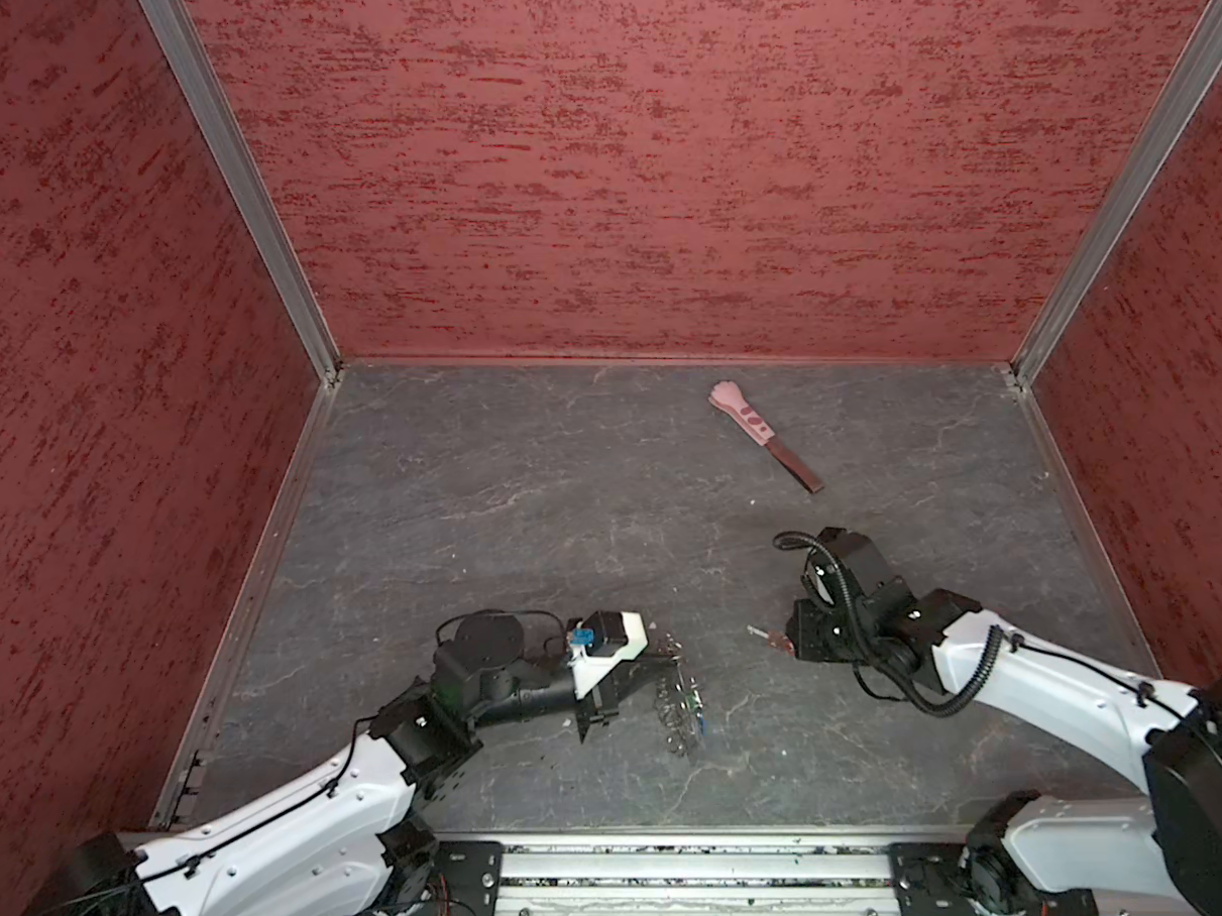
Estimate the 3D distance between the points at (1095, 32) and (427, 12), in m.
0.785
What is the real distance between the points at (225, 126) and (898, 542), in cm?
104.6
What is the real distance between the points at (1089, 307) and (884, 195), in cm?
38.0
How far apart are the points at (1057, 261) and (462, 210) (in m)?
0.899
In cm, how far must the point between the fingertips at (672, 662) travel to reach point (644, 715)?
18.3
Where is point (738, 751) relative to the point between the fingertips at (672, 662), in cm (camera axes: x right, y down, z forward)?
8.0, 13.9, 11.8
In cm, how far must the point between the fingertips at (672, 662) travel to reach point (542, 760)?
23.4
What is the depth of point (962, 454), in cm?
112.9
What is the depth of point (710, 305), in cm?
117.8
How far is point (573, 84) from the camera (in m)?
0.902
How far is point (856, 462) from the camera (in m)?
1.118
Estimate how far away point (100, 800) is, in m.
0.753
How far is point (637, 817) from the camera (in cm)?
79.9
